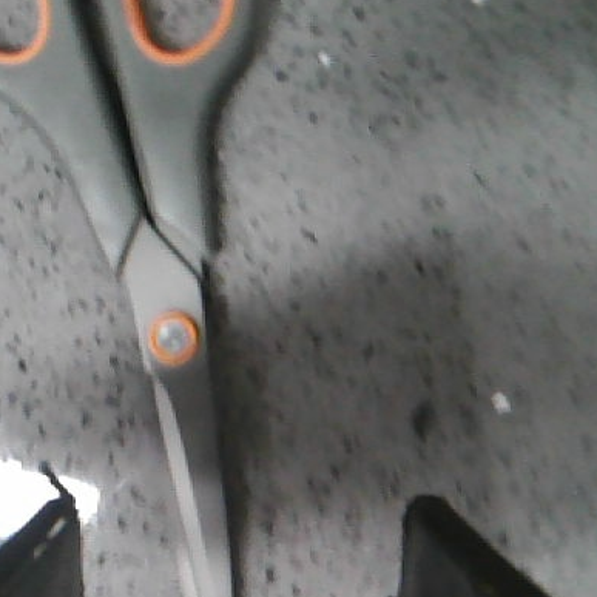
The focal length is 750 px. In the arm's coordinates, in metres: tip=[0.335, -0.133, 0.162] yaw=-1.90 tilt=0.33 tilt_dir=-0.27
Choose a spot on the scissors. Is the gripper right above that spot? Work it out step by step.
Scissors: pixel (170, 337)
Where the gripper would land: (256, 477)
Gap right in the image ≈ -0.017 m
Gap up in the image ≈ 0.032 m
Image right, in the arm's axes = (cos(yaw), sin(yaw)) = (cos(-1.90), sin(-1.90)) = (-0.323, -0.946)
Image up, in the arm's axes = (-sin(yaw), cos(yaw)) = (0.946, -0.323)
Move = gap right × image right + gap up × image up = -0.017 × (-0.323, -0.946) + 0.032 × (0.946, -0.323) = (0.036, 0.006) m
New position = tip + move = (0.335, -0.133) + (0.036, 0.006) = (0.371, -0.127) m
Distance to move = √(0.036² + 0.006²) = 0.036 m
Lined up (within 0.02 m)? 0.036 ≥ 0.02, so no
